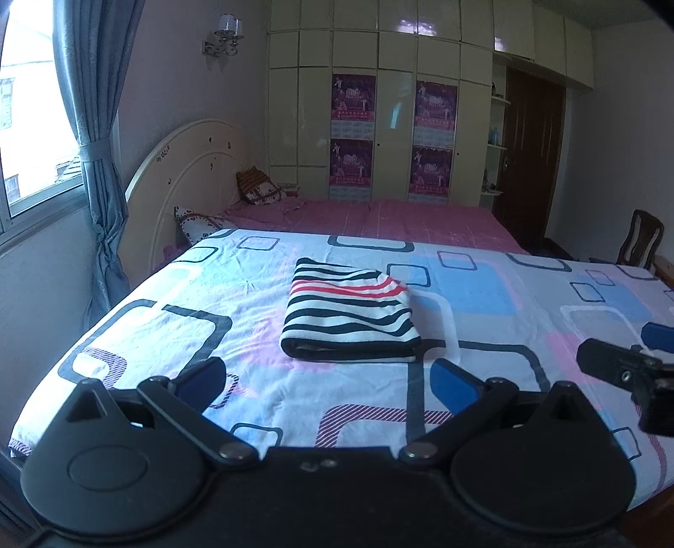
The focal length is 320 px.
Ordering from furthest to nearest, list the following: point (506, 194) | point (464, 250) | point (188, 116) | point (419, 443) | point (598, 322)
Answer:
point (506, 194)
point (188, 116)
point (464, 250)
point (598, 322)
point (419, 443)

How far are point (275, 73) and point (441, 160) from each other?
1.737 m

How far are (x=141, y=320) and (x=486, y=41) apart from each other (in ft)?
10.651

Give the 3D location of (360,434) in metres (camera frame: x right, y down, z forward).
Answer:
(0.032, 0.156, 0.304)

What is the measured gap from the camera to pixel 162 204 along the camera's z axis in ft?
4.173

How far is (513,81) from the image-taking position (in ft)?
7.963

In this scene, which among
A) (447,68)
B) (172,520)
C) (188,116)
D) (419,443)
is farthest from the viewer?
(447,68)

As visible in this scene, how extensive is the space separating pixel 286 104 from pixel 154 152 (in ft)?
5.787

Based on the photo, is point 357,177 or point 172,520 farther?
point 357,177

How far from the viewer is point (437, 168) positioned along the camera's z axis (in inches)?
104.72

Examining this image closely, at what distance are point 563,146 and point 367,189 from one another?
8.310 feet

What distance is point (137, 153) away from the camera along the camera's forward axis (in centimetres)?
110.9

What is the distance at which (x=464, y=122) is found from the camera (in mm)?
2406

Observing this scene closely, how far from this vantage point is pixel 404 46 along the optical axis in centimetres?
211.0

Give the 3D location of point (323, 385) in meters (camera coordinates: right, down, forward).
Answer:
(-0.007, 0.120, 0.368)

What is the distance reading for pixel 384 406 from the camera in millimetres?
336

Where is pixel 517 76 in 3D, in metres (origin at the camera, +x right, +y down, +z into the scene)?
(2.039, -2.286, 2.381)

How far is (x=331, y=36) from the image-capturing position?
7.007 feet

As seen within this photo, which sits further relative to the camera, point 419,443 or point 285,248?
point 285,248

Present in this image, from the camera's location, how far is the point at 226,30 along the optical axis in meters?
1.269

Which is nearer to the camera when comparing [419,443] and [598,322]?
[419,443]

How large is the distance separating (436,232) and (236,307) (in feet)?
4.683

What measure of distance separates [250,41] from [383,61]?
1157 millimetres
